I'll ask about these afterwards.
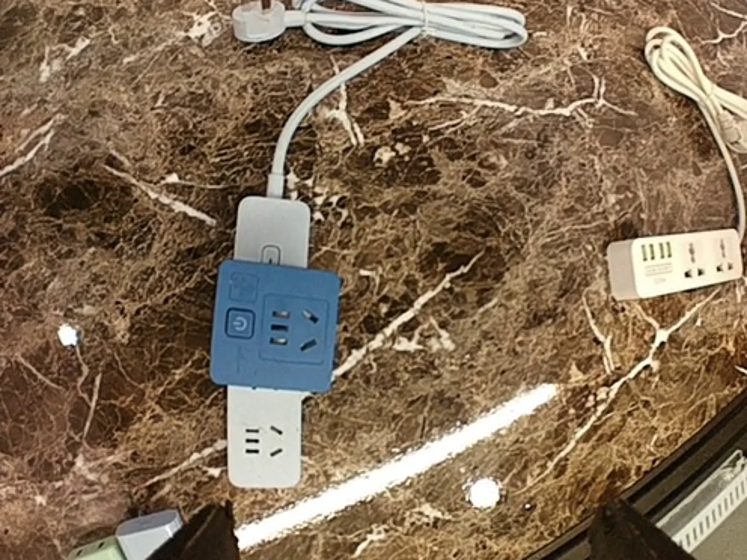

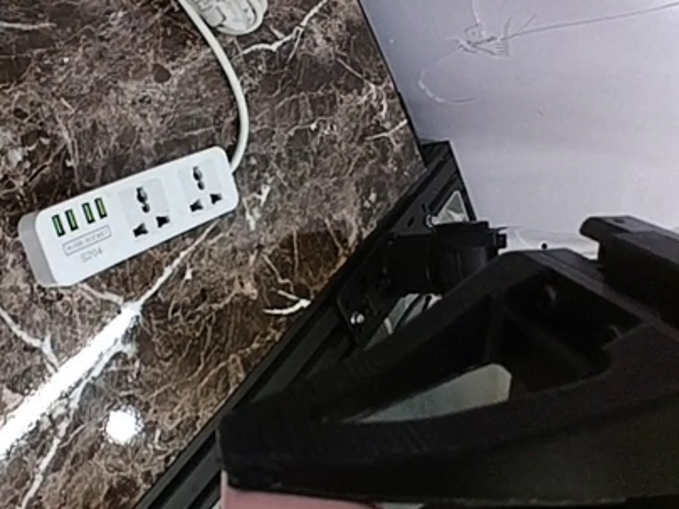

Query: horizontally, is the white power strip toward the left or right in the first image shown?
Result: right
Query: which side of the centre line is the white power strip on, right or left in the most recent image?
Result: left
